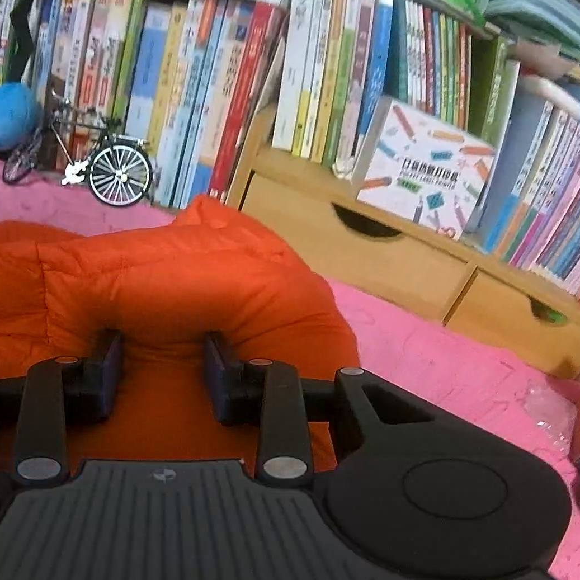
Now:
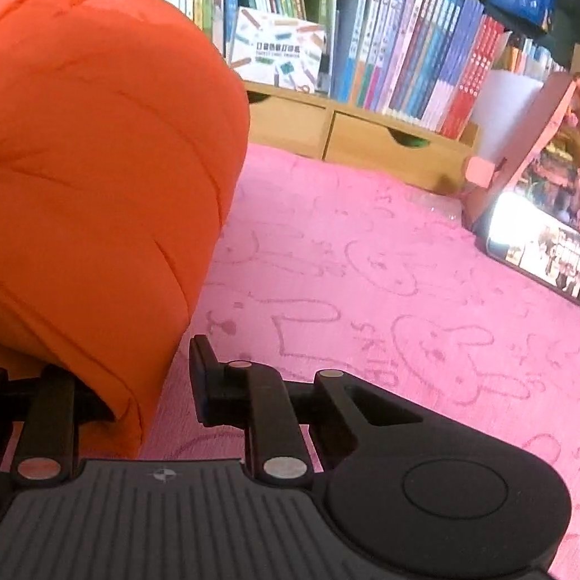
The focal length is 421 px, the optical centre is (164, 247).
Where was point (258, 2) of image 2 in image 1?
[411, 85]
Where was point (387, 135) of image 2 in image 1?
[527, 306]
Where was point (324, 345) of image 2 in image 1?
out of view
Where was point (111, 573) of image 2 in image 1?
on the gripper
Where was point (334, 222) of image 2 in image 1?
hidden
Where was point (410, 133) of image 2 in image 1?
[550, 305]
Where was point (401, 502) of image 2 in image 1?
on the gripper
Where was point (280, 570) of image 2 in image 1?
on the gripper
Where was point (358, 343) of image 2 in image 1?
out of view
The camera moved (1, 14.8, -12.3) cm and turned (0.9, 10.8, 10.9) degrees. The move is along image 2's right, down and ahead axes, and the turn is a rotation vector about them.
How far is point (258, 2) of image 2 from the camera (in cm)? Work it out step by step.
In image 1: (411, 85)
Lens distortion: too large to triangulate
Depth ~ 49.7 cm
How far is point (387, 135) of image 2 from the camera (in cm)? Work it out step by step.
In image 1: (527, 306)
Lens distortion: too large to triangulate
Depth ~ 48.1 cm
